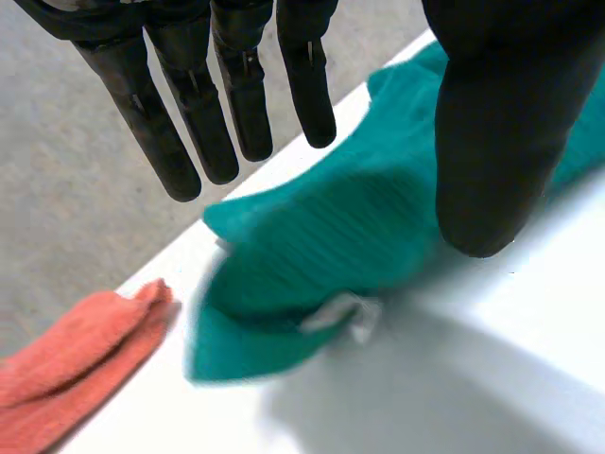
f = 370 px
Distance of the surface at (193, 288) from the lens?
379 millimeters
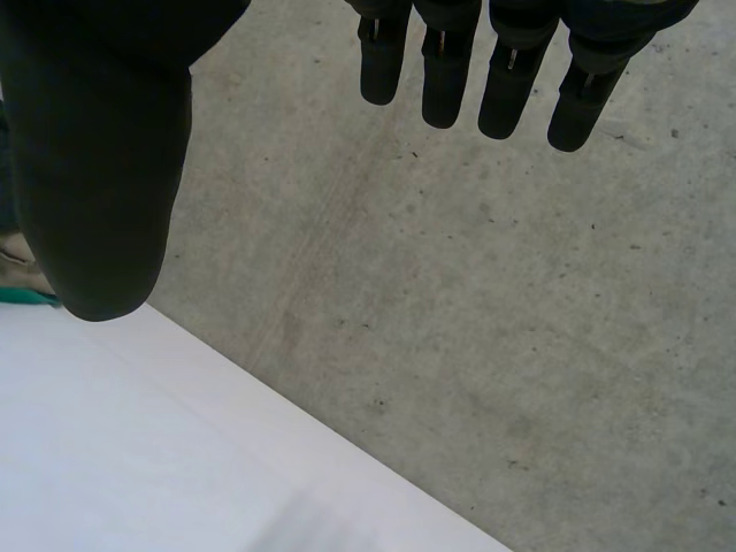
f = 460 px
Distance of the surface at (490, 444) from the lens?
641 millimeters
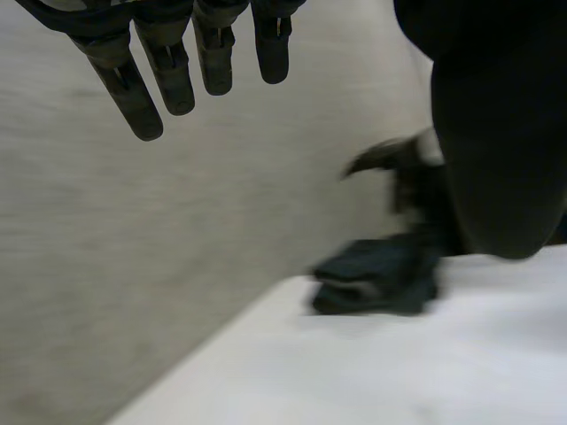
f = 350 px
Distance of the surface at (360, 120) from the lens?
1551 millimeters
